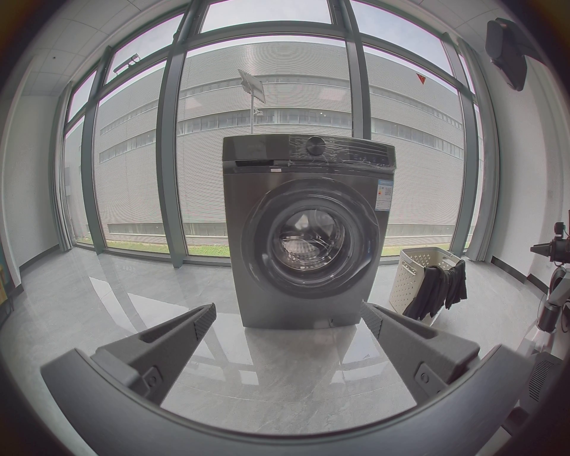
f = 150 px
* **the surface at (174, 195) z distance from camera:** 1084 millimeters.
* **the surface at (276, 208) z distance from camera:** 491 millimeters.
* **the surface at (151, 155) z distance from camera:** 1019 millimeters.
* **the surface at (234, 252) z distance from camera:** 538 millimeters.
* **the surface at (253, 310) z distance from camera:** 622 millimeters.
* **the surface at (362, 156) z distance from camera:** 430 millimeters.
